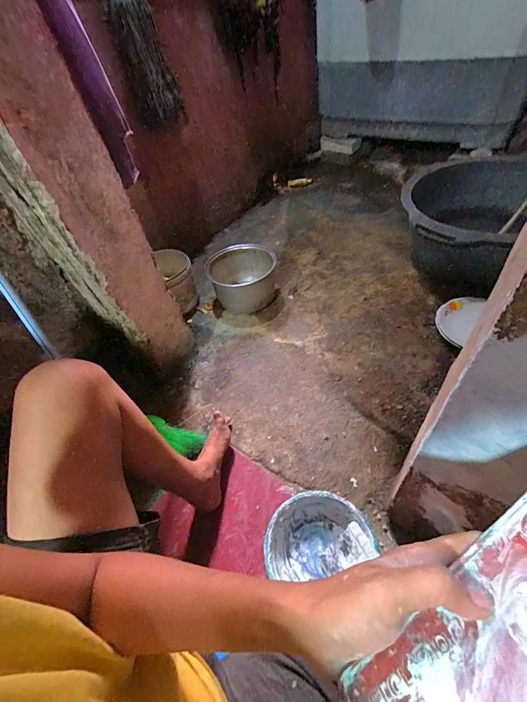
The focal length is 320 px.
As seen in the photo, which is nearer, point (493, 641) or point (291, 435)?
point (493, 641)

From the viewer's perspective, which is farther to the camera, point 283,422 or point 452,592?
point 283,422

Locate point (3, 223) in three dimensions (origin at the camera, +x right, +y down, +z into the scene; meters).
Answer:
(-0.537, -0.264, 0.657)

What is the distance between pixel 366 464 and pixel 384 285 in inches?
27.10

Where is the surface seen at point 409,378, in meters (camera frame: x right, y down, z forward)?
(0.416, 0.077, 0.902)

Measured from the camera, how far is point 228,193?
2.825 ft

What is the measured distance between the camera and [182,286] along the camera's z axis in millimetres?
1102

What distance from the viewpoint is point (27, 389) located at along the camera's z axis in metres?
0.381

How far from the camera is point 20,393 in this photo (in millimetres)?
379

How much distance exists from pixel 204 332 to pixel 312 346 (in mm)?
366

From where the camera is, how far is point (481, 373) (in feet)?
0.758

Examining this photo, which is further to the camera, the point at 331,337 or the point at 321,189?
the point at 321,189

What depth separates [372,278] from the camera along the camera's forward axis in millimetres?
1180

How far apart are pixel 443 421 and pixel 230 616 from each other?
0.811 feet

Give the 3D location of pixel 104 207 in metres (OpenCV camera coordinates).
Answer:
(-0.304, -0.274, 0.605)

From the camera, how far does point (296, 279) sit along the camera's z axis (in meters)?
1.241

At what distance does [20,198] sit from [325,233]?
111.4 centimetres

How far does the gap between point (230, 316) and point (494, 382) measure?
94.2 cm

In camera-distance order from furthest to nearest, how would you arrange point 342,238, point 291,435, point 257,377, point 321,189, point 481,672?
point 321,189 → point 342,238 → point 257,377 → point 291,435 → point 481,672

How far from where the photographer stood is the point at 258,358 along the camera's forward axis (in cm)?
97.0

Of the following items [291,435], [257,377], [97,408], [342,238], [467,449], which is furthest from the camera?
[342,238]

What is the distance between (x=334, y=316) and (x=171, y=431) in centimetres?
64.0

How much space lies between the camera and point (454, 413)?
0.289m
